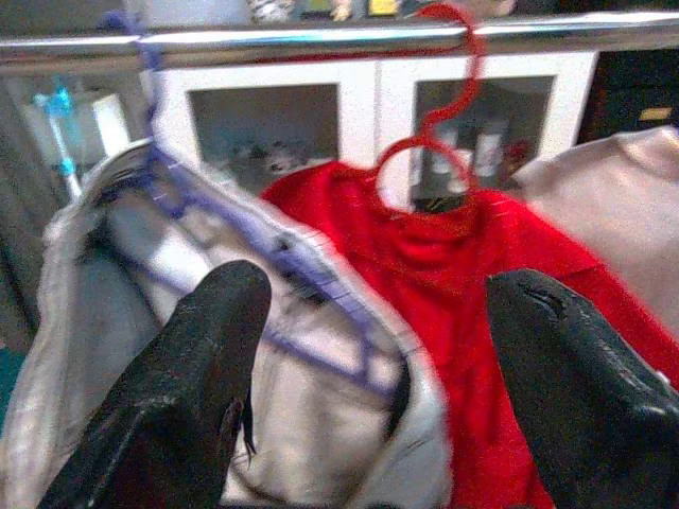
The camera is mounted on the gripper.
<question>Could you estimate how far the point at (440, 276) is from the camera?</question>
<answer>292 mm.</answer>
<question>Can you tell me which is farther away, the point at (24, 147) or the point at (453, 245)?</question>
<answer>The point at (24, 147).</answer>
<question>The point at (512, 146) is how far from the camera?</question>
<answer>841 mm.</answer>
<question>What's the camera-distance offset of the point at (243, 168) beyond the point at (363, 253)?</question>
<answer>555 mm.</answer>
